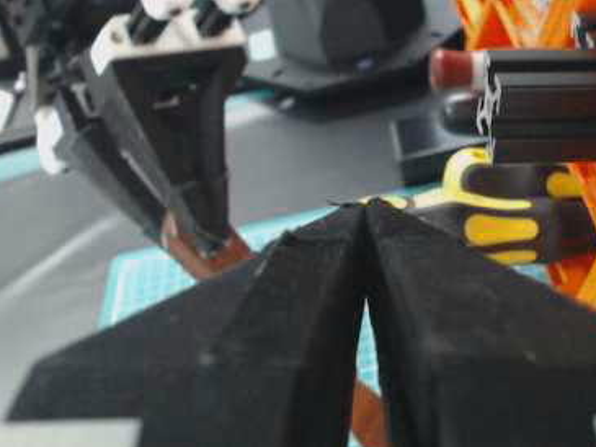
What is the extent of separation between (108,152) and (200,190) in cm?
5.2

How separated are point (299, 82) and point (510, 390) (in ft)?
2.32

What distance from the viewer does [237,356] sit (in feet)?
0.21

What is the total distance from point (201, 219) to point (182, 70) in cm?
5.2

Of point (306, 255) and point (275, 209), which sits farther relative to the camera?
point (275, 209)

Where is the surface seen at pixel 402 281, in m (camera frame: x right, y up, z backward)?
(0.008, -0.005, -0.083)

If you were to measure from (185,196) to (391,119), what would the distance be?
1.203ft

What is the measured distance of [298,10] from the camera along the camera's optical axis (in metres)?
0.75

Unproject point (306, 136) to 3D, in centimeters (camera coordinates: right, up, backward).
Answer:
(0.6, 6.0, -73.2)

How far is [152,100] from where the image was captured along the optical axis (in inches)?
14.62

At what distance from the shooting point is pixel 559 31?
0.29m

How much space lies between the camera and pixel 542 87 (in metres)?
0.24

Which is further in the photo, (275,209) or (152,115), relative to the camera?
(275,209)

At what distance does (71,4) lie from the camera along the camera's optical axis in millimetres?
420

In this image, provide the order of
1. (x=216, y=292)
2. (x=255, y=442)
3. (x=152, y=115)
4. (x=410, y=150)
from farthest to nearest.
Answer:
(x=410, y=150)
(x=152, y=115)
(x=216, y=292)
(x=255, y=442)

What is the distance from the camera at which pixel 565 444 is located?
5.4cm

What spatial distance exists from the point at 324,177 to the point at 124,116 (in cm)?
32.5

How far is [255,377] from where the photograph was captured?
61mm

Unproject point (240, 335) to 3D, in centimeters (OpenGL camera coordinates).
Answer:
(-0.4, -0.7, -7.0)

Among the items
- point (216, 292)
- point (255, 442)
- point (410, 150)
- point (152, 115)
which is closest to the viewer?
point (255, 442)

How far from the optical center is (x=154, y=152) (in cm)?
36.8

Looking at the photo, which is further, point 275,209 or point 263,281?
point 275,209

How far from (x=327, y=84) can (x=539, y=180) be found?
14.83 inches
